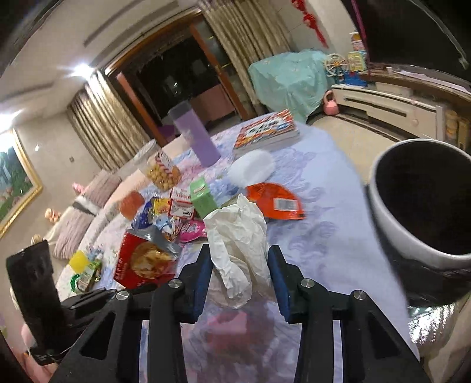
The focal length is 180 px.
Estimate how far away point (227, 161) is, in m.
0.46
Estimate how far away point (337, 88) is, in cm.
128.4
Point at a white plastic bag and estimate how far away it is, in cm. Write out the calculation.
Location: (238, 242)
Edge pixels: (210, 255), (268, 248)
Size in pixels = √((268 − 210)² + (255 − 248)²) = 58 px
True size ≈ 3.8 cm
Depth = focal length × true size / size in pixels = 180 × 3.8 / 58 = 11.8 cm
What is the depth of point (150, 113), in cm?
294.6
